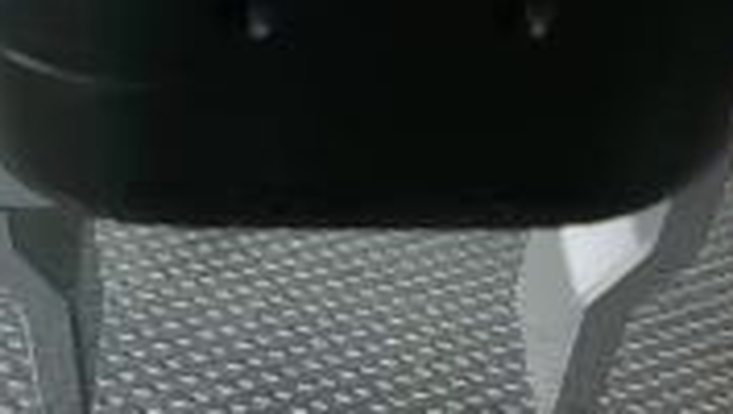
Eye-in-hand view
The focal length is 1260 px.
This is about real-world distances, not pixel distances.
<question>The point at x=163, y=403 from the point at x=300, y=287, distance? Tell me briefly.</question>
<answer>5.5 inches or so.</answer>
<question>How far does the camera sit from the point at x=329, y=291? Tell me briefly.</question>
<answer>Roughly 29.0 inches from the viewpoint.</answer>
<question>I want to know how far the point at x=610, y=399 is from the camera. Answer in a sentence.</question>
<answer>The depth is 28.2 inches.</answer>
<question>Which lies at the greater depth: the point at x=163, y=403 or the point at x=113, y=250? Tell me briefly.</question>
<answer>Probably the point at x=113, y=250.</answer>
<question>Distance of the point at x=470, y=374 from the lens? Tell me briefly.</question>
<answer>Close to 27.6 inches.</answer>
